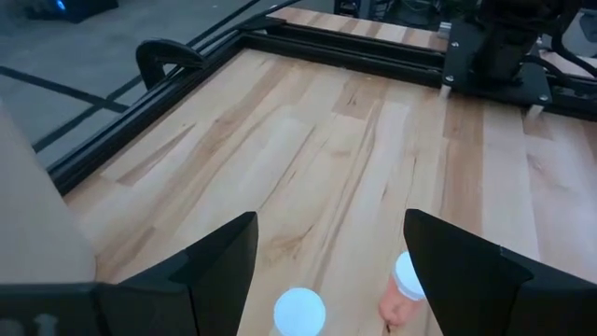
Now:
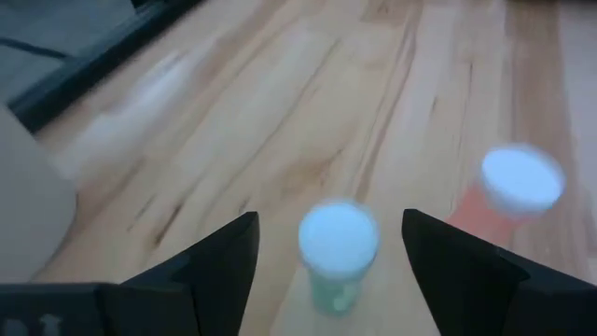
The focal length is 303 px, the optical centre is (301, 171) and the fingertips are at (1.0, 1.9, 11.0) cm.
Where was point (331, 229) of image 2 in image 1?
[295, 308]
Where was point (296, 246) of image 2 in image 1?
[271, 315]
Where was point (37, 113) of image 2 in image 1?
[66, 181]
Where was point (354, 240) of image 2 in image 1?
[310, 317]
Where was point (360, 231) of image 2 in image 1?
[314, 310]
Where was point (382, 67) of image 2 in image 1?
[348, 155]
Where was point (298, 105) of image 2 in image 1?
[280, 186]
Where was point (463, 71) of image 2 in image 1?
[409, 164]
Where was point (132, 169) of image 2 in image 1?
[142, 237]
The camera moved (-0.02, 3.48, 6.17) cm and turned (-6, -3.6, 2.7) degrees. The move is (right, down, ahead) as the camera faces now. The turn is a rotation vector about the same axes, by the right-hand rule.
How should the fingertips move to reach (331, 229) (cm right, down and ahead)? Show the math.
Match in image 1: (295, 308)
Lens distortion: small
Corrected for the turn = (295, 308) rotated by (6, 3.6, -2.7) degrees = (319, 271)
Parallax in y = 271 − 229 = 42 px
Pixels from centre = 271 − 171 = 100 px
Depth = (focal length × move down − pixels from centre × move ahead) / parallax = (303 × 3.48 − 100 × 6.17) / 42 = (1054.44 − 617) / 42 = 437.44 / 42 = 10.4 cm
Right of the camera = (x − centre x) × depth / focal length = (331 − 301) × 10.4 / 303 = 1.0 cm
Down from the camera = (y − centre y) × depth / focal length = (229 − 171) × 10.4 / 303 = 2.0 cm
From the fingertips = (right, down, depth) − fingertips = (1.0, 2.0, 10.4) − (1.0, 1.9, 11.0) = (0.0, 0.1, -0.6) cm
If I closed now, would that point be between the fingertips? yes
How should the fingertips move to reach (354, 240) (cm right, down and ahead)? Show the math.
Match in image 1: (310, 317)
Lens distortion: small
Corrected for the turn = (310, 317) rotated by (6, 3.6, -2.7) degrees = (334, 279)
Parallax in y = 279 − 240 = 39 px
Pixels from centre = 279 − 171 = 108 px
Depth = (focal length × move down − pixels from centre × move ahead) / parallax = (303 × 3.48 − 108 × 6.17) / 39 = (1054.44 − 666.36) / 39 = 388.08 / 39 = 10.0 cm
Right of the camera = (x − centre x) × depth / focal length = (354 − 301) × 10.0 / 303 = 1.7 cm
Down from the camera = (y − centre y) × depth / focal length = (240 − 171) × 10.0 / 303 = 2.3 cm
From the fingertips = (right, down, depth) − fingertips = (1.7, 2.3, 10.0) − (1.0, 1.9, 11.0) = (0.7, 0.4, -1.0) cm
If I closed now, would that point be between the fingertips? yes
